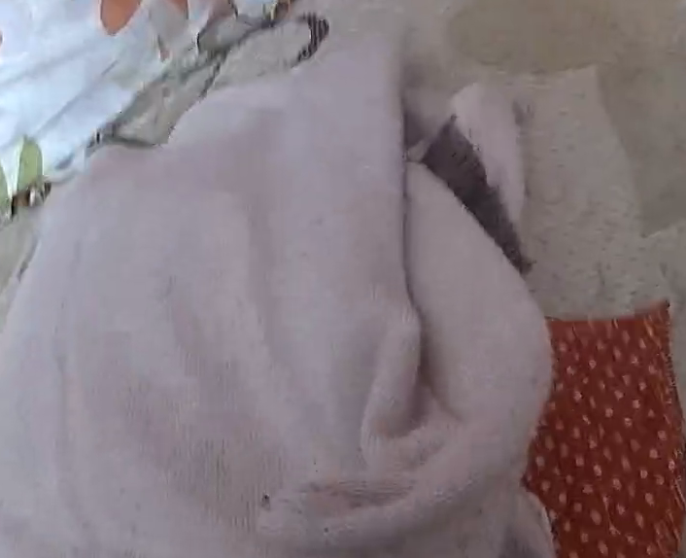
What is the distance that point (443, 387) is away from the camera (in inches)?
4.85

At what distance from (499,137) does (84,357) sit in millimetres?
160

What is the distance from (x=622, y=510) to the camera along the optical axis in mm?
124

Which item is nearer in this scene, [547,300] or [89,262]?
[547,300]

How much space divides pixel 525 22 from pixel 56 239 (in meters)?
0.236

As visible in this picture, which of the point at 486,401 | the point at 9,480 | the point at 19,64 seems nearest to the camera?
the point at 486,401

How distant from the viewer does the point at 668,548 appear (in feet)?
0.367

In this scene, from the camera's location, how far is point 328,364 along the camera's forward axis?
138mm

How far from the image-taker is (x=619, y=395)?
0.473ft

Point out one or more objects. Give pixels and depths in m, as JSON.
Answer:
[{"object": "pink cloth", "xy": [223, 357], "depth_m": 0.158}]

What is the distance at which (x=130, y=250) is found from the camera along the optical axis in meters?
0.204

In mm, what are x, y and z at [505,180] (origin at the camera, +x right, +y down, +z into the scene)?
(54, -35, 195)

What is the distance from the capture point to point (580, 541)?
12.4 centimetres

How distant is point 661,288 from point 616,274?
0.050ft

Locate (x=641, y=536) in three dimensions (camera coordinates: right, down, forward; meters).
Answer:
(0.070, 0.058, 0.117)

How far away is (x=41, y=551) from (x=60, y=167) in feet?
1.297

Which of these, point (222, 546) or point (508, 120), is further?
point (508, 120)

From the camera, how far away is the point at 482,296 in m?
0.139
